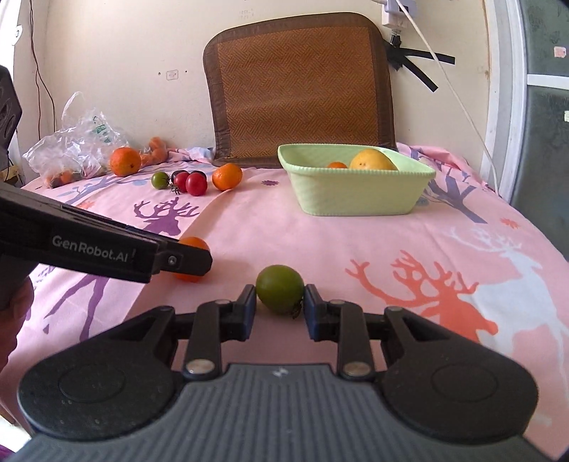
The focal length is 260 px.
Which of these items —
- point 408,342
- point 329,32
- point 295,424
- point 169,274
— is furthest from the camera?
point 329,32

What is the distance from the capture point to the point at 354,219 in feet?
0.867

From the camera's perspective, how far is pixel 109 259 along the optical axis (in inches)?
3.49

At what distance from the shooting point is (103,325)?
0.456 ft

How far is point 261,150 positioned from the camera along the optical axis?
21.88 inches

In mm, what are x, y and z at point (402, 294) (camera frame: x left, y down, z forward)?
(-86, 46, 166)

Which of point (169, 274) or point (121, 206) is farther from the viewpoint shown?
point (121, 206)

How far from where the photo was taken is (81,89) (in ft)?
1.842

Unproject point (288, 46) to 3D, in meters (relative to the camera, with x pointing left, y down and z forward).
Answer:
(-0.022, -0.371, 0.449)

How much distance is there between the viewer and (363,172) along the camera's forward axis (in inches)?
9.18

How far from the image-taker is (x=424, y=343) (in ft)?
0.199

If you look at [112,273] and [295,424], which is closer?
[295,424]

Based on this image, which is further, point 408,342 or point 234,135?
point 234,135

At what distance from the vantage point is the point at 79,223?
0.076 metres

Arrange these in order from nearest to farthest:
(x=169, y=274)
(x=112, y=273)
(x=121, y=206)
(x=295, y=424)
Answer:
(x=295, y=424) < (x=112, y=273) < (x=169, y=274) < (x=121, y=206)

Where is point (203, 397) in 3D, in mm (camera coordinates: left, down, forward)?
(15, 35, 45)

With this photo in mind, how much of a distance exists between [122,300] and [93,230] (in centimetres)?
10.5

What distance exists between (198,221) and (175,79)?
47.6 centimetres

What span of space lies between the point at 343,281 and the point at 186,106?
565 mm

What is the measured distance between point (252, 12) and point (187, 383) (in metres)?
0.636

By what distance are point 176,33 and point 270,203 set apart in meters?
0.523

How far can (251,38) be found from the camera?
45.2 cm

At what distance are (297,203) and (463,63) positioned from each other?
0.530m
